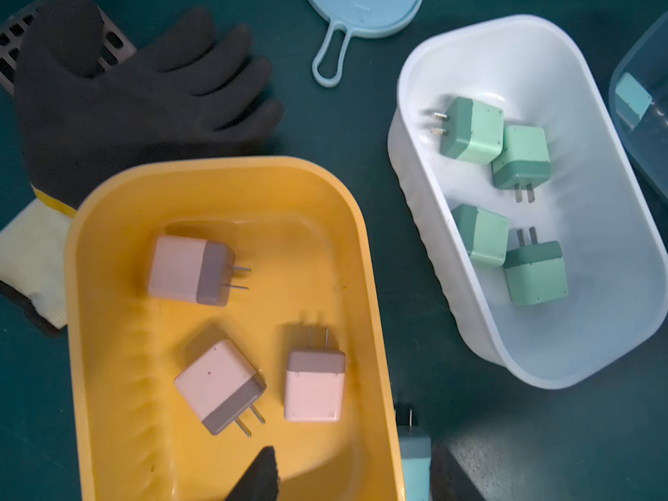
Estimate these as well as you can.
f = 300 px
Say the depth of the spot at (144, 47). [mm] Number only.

236

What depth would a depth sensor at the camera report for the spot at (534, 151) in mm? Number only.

251

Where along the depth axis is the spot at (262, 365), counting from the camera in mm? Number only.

224

